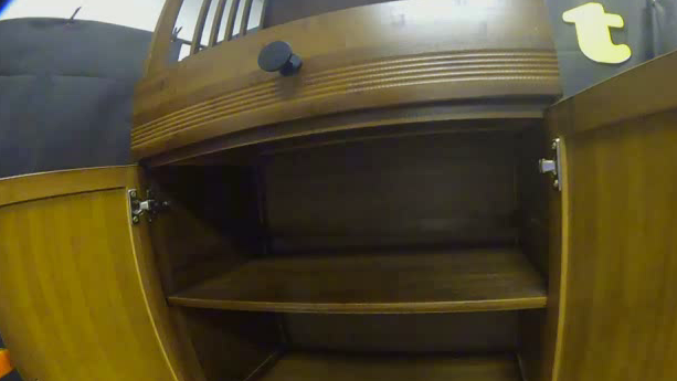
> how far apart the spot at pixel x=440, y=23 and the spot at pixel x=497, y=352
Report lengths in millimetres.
710mm
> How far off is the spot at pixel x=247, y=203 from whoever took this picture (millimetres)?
738mm
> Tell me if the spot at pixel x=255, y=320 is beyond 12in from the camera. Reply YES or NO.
YES
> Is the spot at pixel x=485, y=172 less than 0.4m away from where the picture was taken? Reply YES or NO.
NO
